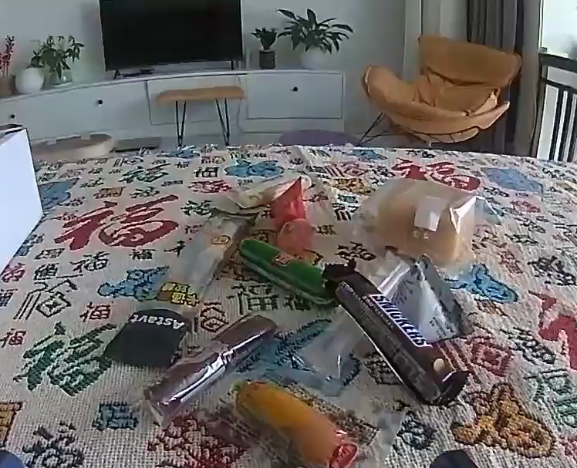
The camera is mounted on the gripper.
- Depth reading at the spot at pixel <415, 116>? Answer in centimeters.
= 192.7
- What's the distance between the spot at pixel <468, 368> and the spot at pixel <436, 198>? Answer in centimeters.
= 14.7
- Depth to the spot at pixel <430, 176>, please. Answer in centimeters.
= 58.5
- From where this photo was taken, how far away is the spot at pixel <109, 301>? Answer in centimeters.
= 31.1
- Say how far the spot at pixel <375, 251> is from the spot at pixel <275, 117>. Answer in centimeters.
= 248.7
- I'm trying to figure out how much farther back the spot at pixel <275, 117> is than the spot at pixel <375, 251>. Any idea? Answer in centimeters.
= 238.1
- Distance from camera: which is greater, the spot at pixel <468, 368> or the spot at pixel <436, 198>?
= spot at pixel <436, 198>
